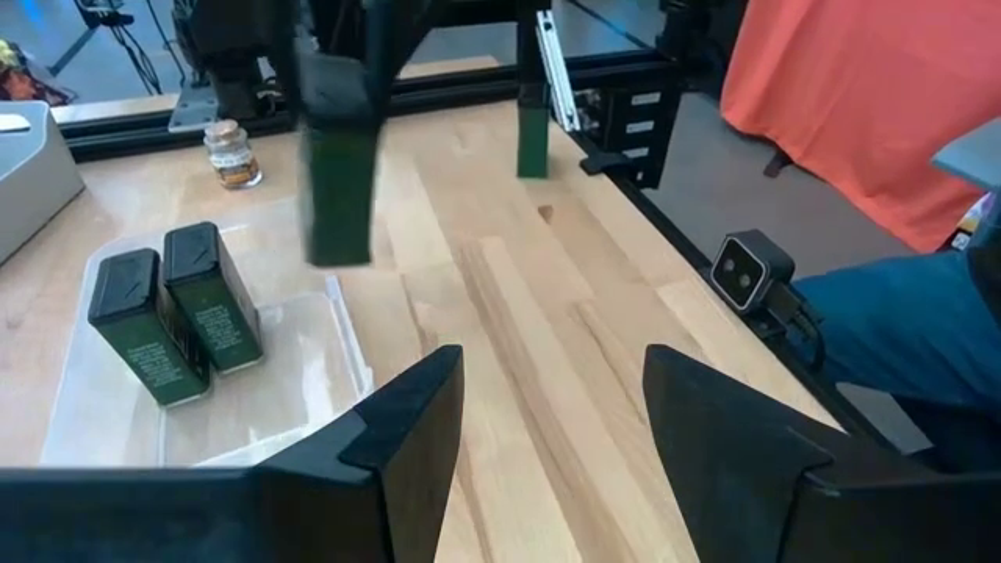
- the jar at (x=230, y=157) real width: 0.039 m.
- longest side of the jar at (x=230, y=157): 0.064 m.
